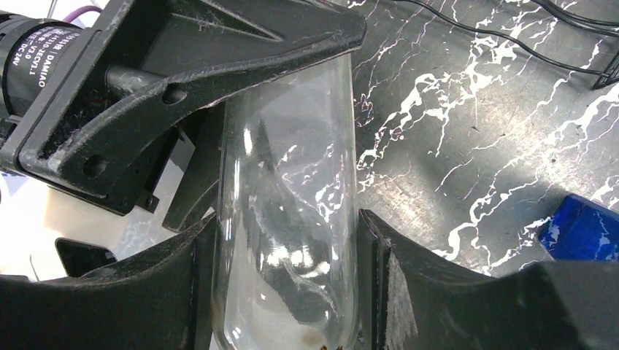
Tell me which of the point at 481,217 and the point at 168,117 sits nearer to the lens. Answer in a sentence. The point at 168,117 is in front.
What margin of depth does the point at 473,199 have over the point at 562,214? Use metres. Tell me briefly. 0.05 m more distance.
What distance separates the point at 268,173 from the camera? Use metres. Tell me briefly. Estimated at 0.13 m.
